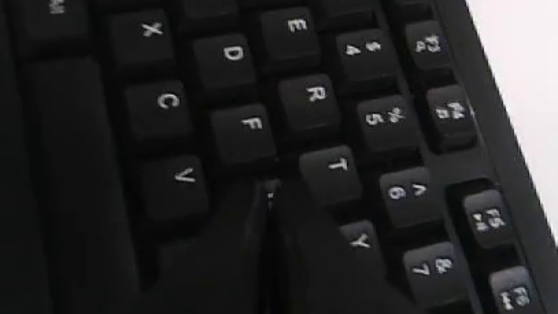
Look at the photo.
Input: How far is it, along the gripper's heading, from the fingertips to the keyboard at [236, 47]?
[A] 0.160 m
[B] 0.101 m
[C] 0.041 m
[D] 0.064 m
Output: D
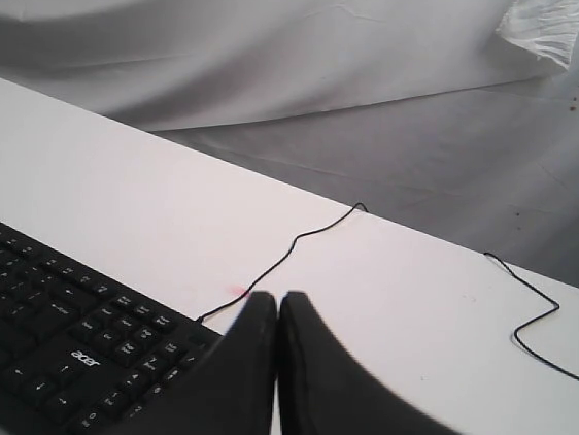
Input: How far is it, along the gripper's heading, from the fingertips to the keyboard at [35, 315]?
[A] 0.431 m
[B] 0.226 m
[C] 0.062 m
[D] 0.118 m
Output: B
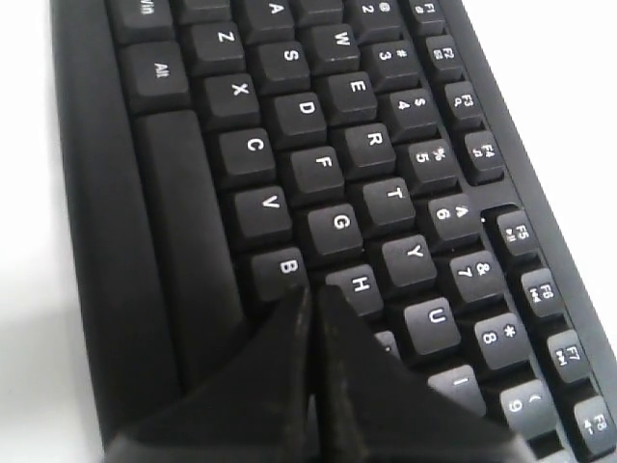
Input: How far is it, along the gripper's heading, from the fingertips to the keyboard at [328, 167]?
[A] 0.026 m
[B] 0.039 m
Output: B
